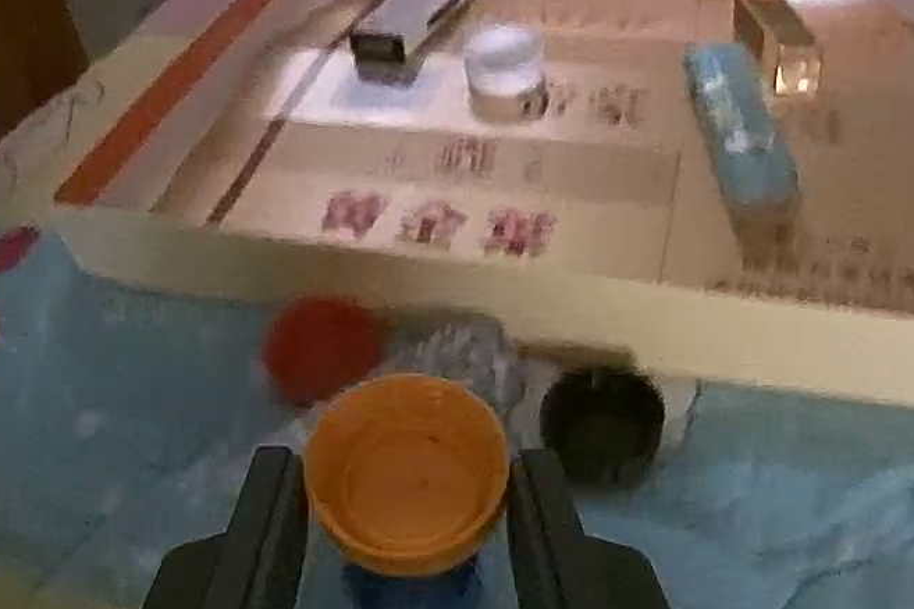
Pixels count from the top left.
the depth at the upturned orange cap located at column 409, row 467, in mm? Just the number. 124
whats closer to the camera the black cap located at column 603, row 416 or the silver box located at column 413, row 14 black cap
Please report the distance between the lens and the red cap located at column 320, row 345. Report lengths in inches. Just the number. 9.1
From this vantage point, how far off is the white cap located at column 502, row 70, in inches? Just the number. 12.2
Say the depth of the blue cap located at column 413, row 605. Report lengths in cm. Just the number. 16.9
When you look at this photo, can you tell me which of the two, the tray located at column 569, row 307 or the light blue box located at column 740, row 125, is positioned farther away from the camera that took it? light blue box
